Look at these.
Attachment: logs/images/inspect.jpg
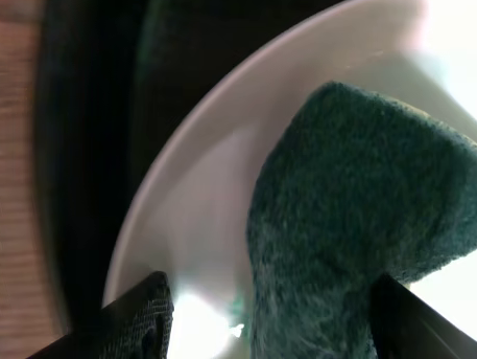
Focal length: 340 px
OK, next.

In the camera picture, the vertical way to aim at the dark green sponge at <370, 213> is up.
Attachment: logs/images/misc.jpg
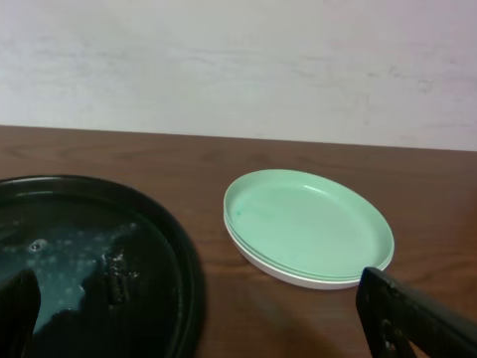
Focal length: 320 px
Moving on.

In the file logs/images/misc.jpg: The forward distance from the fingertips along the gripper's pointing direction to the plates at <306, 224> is 25.4 centimetres.
